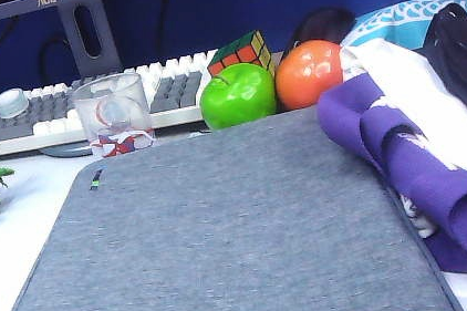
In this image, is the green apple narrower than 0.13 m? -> yes
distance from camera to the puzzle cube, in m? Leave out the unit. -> 0.579
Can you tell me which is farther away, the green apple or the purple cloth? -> green apple
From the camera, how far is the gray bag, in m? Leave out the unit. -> 0.309
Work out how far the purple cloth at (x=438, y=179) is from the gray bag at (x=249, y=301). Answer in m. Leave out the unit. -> 0.132
